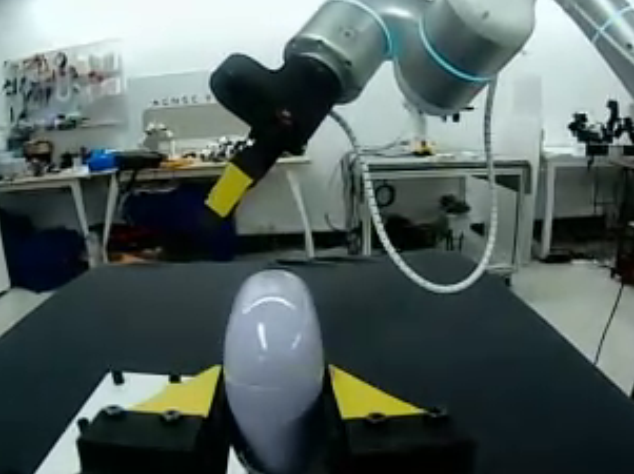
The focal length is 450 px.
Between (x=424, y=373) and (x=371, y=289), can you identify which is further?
(x=371, y=289)

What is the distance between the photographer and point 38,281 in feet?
8.372

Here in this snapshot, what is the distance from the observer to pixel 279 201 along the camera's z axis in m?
3.170

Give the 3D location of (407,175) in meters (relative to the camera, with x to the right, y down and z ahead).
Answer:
(0.494, -0.326, 2.368)

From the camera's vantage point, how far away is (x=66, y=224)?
9.772 ft

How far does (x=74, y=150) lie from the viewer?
304.2 cm

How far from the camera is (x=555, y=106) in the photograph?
297.9 centimetres

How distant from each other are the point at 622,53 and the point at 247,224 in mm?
2873

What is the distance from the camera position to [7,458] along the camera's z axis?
26.8cm

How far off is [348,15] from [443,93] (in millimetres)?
129

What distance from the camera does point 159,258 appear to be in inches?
105.30

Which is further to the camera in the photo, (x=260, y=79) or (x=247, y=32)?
(x=247, y=32)

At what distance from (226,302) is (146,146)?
2727 mm

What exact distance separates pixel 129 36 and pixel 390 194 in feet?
7.391

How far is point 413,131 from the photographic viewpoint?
287.6 cm

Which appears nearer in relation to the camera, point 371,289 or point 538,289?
point 371,289

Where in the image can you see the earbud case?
[272, 333]

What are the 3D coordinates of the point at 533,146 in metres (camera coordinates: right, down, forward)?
(1.448, -0.572, 2.660)
